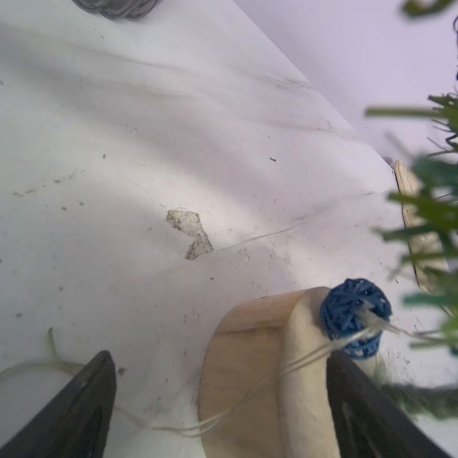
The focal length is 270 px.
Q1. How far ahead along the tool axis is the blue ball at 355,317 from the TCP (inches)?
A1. 0.7 inches

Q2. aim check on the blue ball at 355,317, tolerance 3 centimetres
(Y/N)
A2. N

